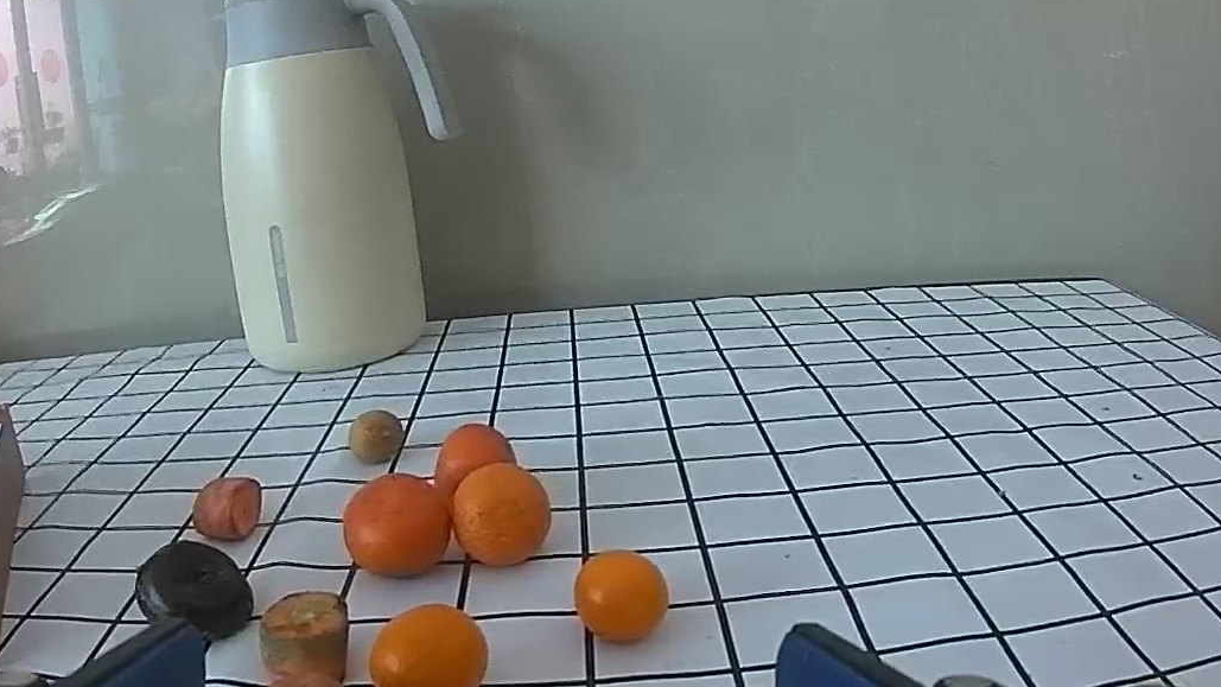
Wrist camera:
> how wide the small orange near (393, 516) is?
(A) 2.3 centimeters
(B) 4.1 centimeters
(C) 0.7 centimeters
(D) 1.3 centimeters
(B)
> Please compare the small orange near (393, 516) and the cream thermos jug near (320, 222) and say which is nearer to the camera.
(A) the small orange
(B) the cream thermos jug
(A)
